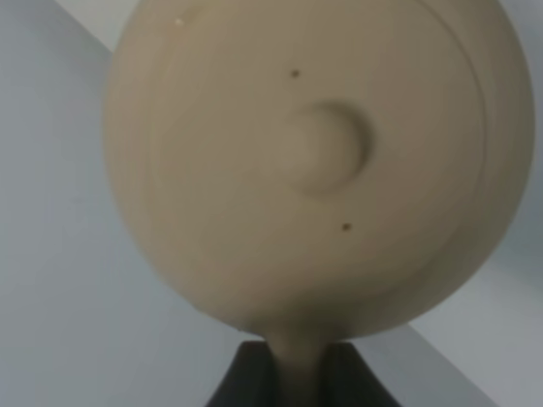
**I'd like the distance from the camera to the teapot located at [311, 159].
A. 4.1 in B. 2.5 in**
A.

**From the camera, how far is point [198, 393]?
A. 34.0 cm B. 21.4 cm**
A.

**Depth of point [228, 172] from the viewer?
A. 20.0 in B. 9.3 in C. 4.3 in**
C.

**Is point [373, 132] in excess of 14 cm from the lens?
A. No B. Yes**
A.

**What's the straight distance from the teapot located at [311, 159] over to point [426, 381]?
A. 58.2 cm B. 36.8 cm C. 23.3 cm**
C.

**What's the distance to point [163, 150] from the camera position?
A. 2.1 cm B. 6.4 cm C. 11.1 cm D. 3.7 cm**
C.

